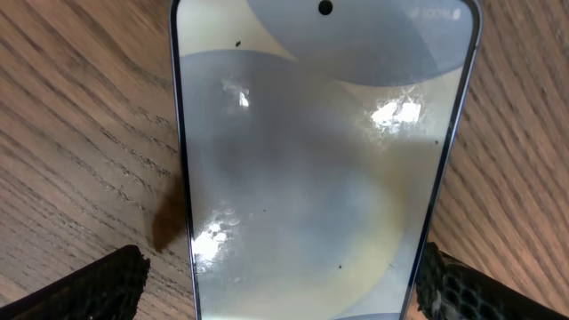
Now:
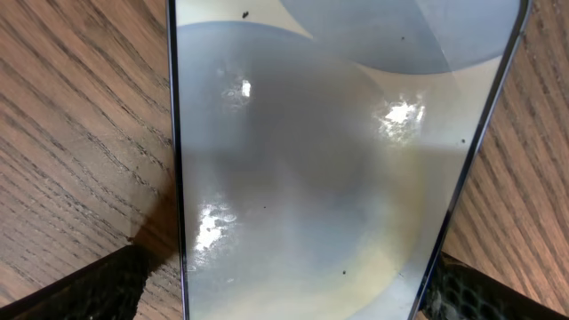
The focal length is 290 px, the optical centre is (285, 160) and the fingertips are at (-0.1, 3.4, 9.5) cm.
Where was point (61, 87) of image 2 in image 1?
[51, 120]
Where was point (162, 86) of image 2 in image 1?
[138, 114]
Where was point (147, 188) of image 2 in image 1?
[131, 203]
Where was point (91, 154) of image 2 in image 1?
[80, 176]
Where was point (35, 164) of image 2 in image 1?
[31, 188]
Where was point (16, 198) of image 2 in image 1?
[16, 219]
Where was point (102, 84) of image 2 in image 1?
[86, 114]
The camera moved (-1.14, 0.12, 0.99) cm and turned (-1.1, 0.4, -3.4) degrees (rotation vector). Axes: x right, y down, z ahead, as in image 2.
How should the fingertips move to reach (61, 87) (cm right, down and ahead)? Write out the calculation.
Match in image 1: (51, 120)
Lens distortion: small
Corrected for the turn = (51, 120) rotated by (1.1, -0.4, 3.4) degrees = (50, 100)
Shift in y = 100 - 87 = 13 px
Pixels from centre = 100 - 160 = -60 px
Depth = (focal length * move down - pixels from centre * move ahead) / shift = (290 * 0.12 - (-60) * 0.99) / 13 = (34.8 - (-59.4)) / 13 = 94.2 / 13 = 7.2 cm
Right of the camera = (x - centre x) * depth / focal length = (61 - 285) * 7.2 / 290 = -5.6 cm
Down from the camera = (y - centre y) * depth / focal length = (87 - 160) * 7.2 / 290 = -1.8 cm
Offset = (right, down, depth) - fingertips = (-5.6, -1.8, 7.2) - (-0.1, 3.4, 9.5) = (-5.5, -5.2, -2.3) cm
Would the fingertips close on that exact spot? no
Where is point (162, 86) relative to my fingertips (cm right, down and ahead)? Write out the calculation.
Match in image 1: (138, 114)
Lens distortion: small
Corrected for the turn = (138, 114) rotated by (1.1, -0.4, 3.4) degrees = (138, 99)
Shift in x = 138 - 162 = -24 px
Pixels from centre = 138 - 285 = -147 px
Depth = (focal length * move right - pixels from centre * move ahead) / shift = (290 * (-1.14) - (-147) * 0.99) / (-24) = (-330.6 - (-145.53)) / (-24) = -185.07 / (-24) = 7.7 cm
Right of the camera = (x - centre x) * depth / focal length = (162 - 285) * 7.7 / 290 = -3.3 cm
Down from the camera = (y - centre y) * depth / focal length = (86 - 160) * 7.7 / 290 = -2.0 cm
Offset = (right, down, depth) - fingertips = (-3.3, -2.0, 7.7) - (-0.1, 3.4, 9.5) = (-3.2, -5.4, -1.8) cm
Would the fingertips close on that exact spot? no
